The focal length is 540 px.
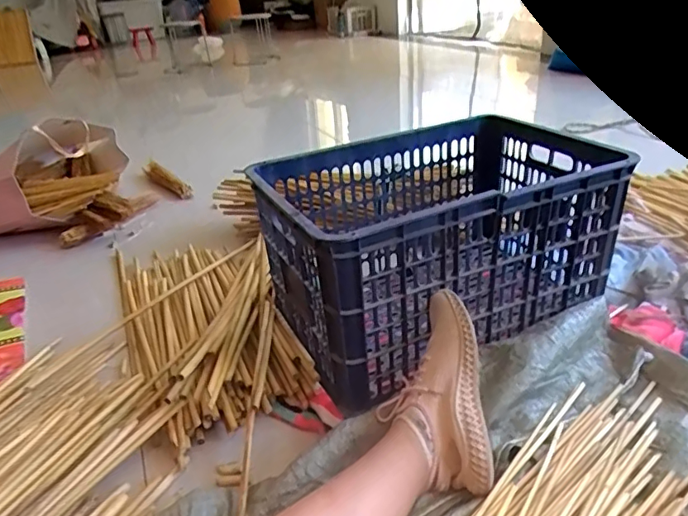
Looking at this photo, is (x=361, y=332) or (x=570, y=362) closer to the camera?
(x=361, y=332)

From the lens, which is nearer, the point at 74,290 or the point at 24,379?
the point at 24,379

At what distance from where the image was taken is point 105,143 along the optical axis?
1.59m

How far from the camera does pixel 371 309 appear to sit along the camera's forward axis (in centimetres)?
66.8

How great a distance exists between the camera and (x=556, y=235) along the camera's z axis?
29.69 inches

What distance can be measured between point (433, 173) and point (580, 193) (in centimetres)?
32.8

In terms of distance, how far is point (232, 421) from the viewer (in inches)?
28.89

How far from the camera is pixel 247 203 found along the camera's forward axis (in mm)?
1286

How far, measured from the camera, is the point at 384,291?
0.67 m

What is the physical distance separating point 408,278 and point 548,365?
235 millimetres

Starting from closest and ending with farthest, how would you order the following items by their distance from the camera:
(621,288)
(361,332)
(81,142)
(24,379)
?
(361,332)
(24,379)
(621,288)
(81,142)

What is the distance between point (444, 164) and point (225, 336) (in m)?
0.51

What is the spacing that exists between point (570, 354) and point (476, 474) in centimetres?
25.7

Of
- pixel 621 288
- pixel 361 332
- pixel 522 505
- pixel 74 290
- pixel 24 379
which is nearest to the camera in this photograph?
pixel 522 505

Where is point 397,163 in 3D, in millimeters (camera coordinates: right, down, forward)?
(95, -169, 967)

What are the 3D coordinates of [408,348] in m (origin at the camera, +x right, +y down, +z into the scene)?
(0.087, 0.123, 0.732)

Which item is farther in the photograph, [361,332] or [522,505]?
[361,332]

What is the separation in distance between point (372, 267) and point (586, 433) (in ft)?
1.09

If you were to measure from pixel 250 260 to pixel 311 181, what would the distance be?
269 millimetres

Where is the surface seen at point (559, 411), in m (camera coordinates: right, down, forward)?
(0.279, 0.199, 0.701)

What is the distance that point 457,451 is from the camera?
0.61 meters

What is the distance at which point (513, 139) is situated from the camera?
101.6 centimetres

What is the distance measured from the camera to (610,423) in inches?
26.52
